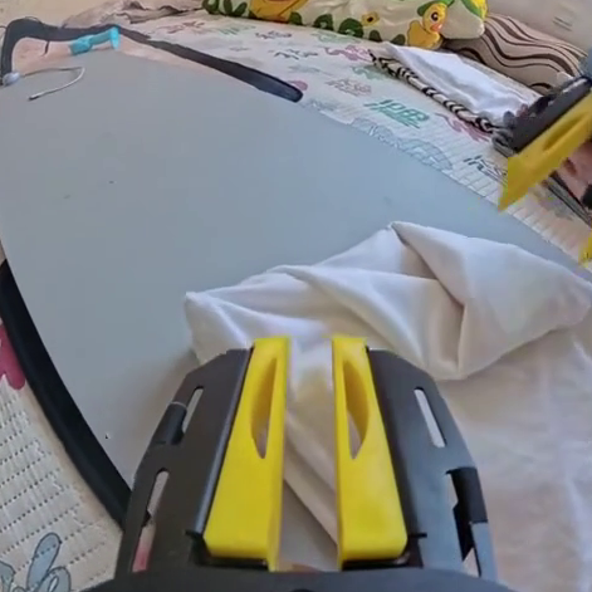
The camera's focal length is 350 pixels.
How much larger is the depth of point 303,140 than that of point 40,262? Report lengths in centimetres.
Roughly 17.6 centimetres.
How much larger is the depth of point 532,74 than that of point 113,522? Report lengths in centimetres.
Roughly 89.9 centimetres.
How much larger is the depth of point 273,91 than that of point 542,211? Report lengths in centimetres.
Roughly 16.4 centimetres.
